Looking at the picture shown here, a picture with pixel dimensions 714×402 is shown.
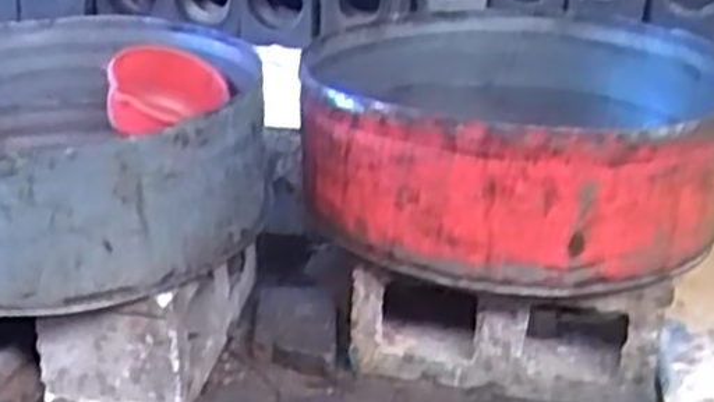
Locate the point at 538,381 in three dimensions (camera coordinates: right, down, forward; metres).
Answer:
(0.221, 0.220, 1.202)

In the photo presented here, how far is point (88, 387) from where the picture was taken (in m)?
1.17

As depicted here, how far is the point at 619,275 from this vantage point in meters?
1.13

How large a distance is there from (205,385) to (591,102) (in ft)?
2.28

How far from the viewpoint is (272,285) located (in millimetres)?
1390

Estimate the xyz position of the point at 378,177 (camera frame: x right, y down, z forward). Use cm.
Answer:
(2.4, -2.6, 111.6)

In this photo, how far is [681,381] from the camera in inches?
48.62

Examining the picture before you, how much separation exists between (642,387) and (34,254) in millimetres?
736

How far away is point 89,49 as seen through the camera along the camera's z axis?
146.3 centimetres

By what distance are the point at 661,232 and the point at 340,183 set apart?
0.37m

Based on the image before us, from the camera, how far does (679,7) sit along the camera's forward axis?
8.787 ft

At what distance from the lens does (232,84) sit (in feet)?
4.81

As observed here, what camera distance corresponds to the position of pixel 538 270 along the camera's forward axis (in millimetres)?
1089

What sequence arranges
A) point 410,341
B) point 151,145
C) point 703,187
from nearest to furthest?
point 151,145 → point 703,187 → point 410,341

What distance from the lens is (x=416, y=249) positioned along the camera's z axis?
112.7 centimetres

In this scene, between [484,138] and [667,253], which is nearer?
[484,138]

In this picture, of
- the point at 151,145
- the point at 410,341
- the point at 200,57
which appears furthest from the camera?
the point at 200,57

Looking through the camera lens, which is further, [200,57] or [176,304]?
[200,57]

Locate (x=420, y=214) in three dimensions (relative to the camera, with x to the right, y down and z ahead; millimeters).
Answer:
(71, 15, 1103)

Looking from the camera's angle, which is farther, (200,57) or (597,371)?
(200,57)

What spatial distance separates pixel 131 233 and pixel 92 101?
47.7 cm

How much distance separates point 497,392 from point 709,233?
31.7cm

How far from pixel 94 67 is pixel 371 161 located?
1.842ft
